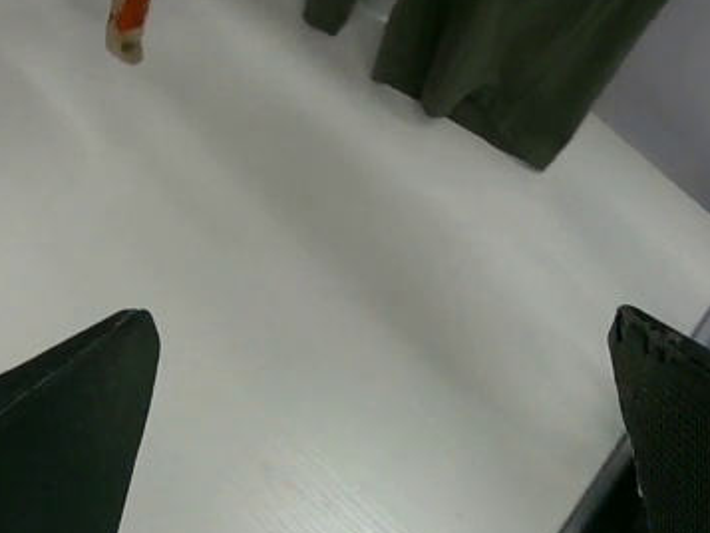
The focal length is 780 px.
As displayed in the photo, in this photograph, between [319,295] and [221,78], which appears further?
[221,78]

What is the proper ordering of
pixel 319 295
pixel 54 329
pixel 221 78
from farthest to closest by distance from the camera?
1. pixel 221 78
2. pixel 319 295
3. pixel 54 329

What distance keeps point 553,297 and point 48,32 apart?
1.529 feet

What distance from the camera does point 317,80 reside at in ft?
2.234

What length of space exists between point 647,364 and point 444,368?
0.455 meters

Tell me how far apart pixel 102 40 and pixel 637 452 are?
0.605 meters

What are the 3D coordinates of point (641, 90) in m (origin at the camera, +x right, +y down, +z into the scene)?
(0.291, -0.179, 0.774)

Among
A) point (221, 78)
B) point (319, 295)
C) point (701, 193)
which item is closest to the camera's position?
point (319, 295)

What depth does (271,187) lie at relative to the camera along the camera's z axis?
0.613 m

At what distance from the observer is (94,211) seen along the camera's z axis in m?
0.560

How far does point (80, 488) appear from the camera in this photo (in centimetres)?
11.7

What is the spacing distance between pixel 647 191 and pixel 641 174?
0.82 inches

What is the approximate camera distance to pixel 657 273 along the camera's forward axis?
68.3 centimetres

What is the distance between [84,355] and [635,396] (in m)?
0.091

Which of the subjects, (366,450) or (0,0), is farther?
(0,0)

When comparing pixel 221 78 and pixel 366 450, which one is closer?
pixel 366 450

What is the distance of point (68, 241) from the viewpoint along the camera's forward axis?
1.785ft

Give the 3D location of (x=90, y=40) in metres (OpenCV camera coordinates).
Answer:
(-0.218, -0.186, 0.633)

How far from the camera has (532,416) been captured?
58.1cm

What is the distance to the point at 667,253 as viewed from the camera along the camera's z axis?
0.697m

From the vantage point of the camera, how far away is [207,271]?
1.846 feet

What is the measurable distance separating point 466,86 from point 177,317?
1.024ft

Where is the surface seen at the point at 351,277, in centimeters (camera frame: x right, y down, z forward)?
(-0.3, 0.8, 59.3)
